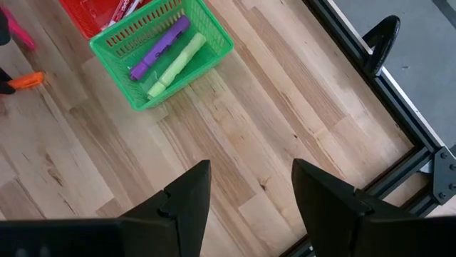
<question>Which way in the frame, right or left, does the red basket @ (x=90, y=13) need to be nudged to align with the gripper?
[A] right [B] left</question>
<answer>A</answer>
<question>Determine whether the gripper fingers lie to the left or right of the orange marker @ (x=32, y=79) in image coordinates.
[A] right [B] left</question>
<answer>A</answer>
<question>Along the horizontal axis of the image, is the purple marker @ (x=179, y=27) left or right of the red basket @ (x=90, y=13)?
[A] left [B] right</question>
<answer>B</answer>
